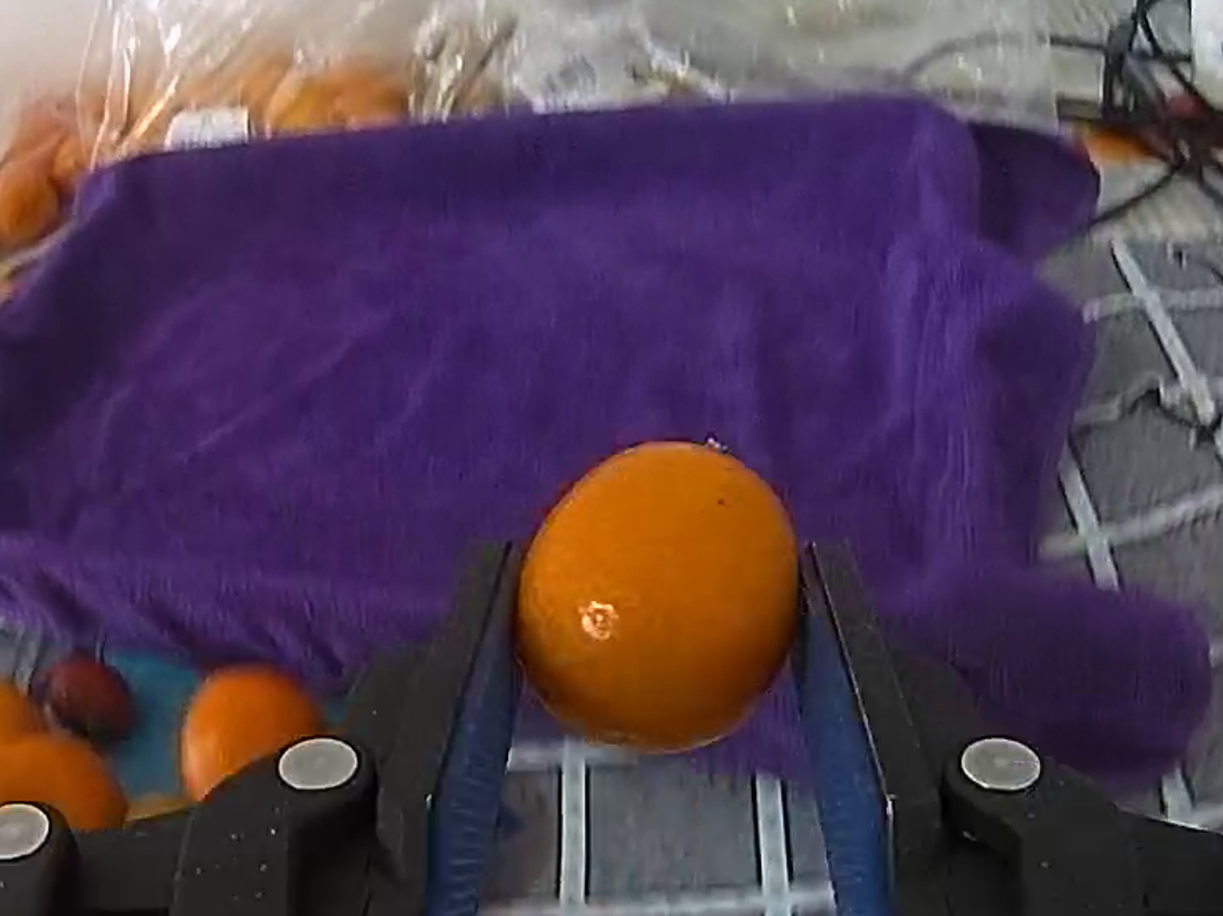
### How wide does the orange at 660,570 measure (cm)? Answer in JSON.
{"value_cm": 2.9}

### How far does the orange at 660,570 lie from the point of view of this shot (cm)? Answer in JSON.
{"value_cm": 10.1}

